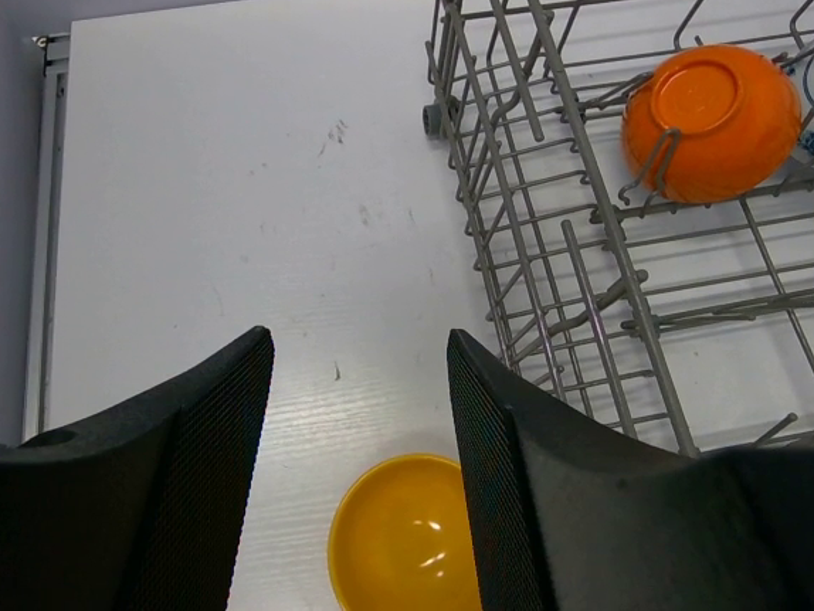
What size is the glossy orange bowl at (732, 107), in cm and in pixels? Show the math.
True size ≈ 10.6 cm
Opposite edges: (655, 70), (764, 179)
Size in pixels = √((764 − 655)² + (179 − 70)²) = 154 px
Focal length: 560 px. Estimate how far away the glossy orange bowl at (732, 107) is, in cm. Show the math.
Distance = focal length × true size / size in pixels = 560 × 10.6 / 154 = 38.5 cm
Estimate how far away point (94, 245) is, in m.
0.458
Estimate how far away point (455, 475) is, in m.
0.361
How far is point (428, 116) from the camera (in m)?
0.485
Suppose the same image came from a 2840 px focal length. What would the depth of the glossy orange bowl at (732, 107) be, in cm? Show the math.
Distance = focal length × true size / size in pixels = 2840 × 10.6 / 154 = 195.5 cm
